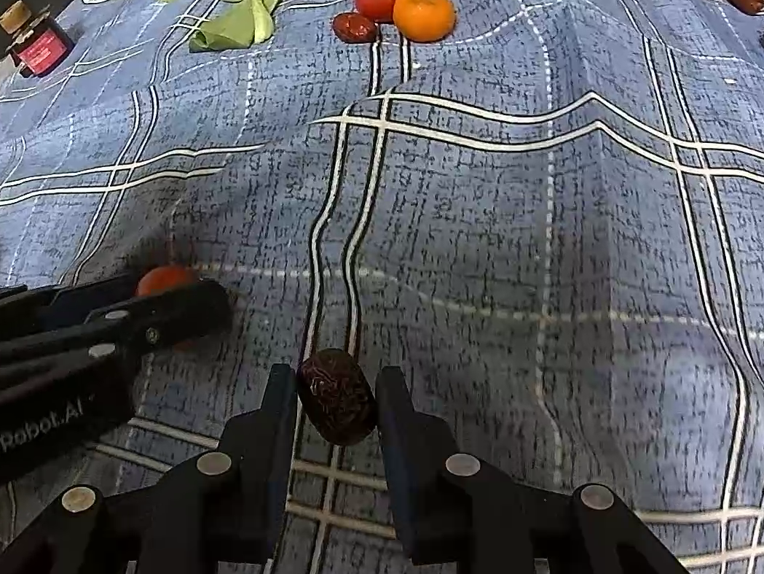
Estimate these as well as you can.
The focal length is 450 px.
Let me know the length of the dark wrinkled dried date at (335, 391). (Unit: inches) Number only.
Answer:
1.1
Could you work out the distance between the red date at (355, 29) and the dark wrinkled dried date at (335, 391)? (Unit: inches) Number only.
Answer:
7.6
